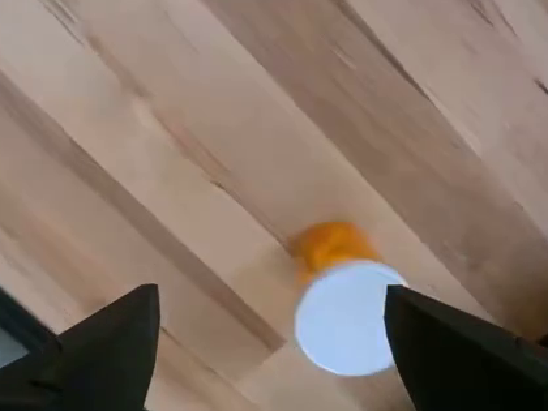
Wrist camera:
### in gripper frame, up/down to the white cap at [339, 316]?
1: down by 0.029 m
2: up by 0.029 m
1

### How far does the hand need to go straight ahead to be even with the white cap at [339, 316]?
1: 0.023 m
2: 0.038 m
2

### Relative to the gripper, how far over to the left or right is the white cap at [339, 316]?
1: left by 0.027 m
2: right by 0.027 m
2

